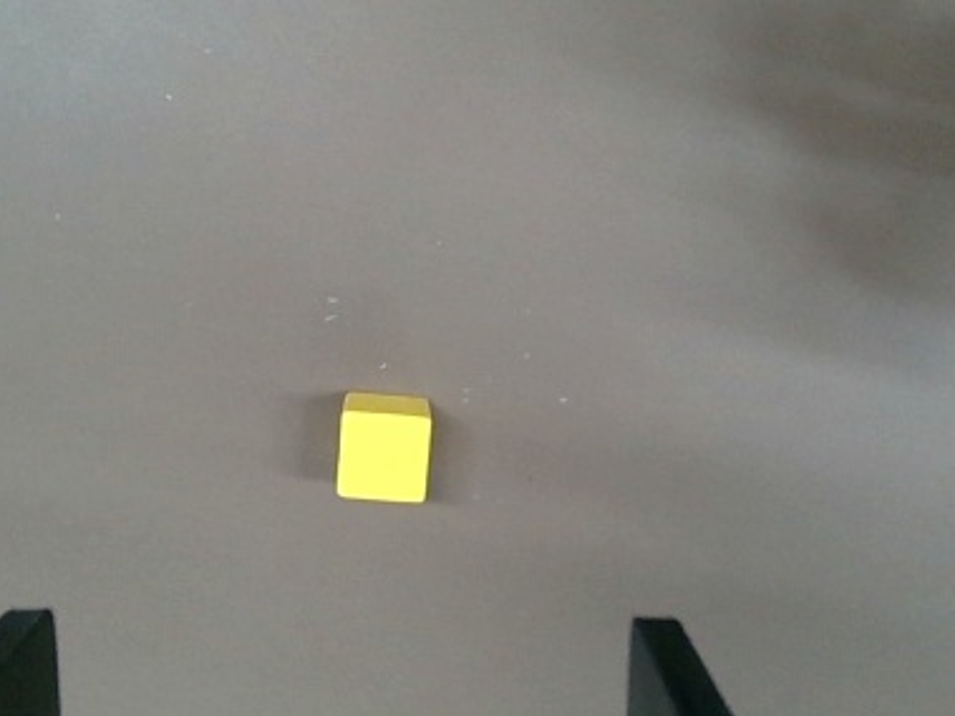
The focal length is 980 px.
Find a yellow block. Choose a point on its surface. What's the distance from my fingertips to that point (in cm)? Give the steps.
Where the fingertips would meet: at (352, 641), depth ≈ 16.4 cm
Yellow block: at (386, 434), depth ≈ 54.3 cm
Forward = object depth - fingertip depth = 54.3 - 16.4 = 37.9 cm
Right of the fingertips ≈ -0.6 cm
Down from the fingertips ≈ 2.3 cm
Total distance = √(forward² + right² + down²) = √(37.9² + (-0.6)² + 2.3²) = 38.0 cm
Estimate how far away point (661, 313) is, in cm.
58.6
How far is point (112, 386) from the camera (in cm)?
58.4
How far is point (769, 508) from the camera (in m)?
0.602
